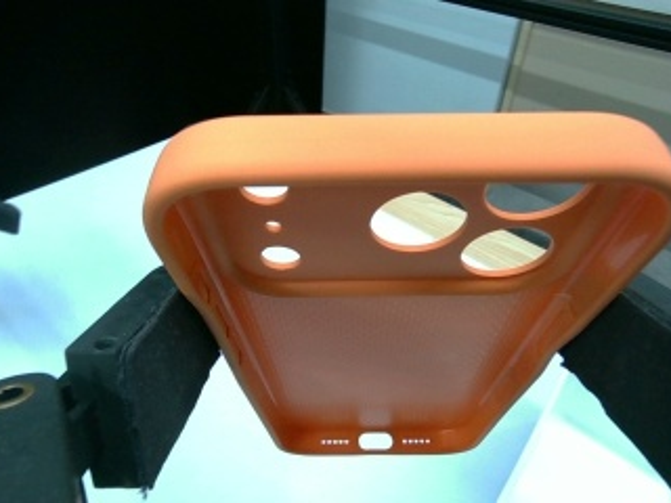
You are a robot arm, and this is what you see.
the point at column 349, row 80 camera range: 172.7 centimetres.
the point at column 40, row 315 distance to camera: 41.1 centimetres.
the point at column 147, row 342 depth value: 6.9 centimetres.
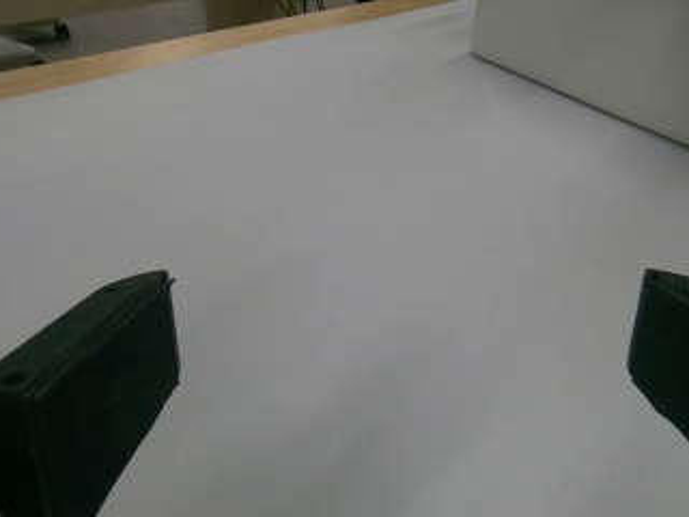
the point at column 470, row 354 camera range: 20.2 centimetres.
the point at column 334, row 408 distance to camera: 17.9 centimetres.
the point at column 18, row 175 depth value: 26.7 centimetres.
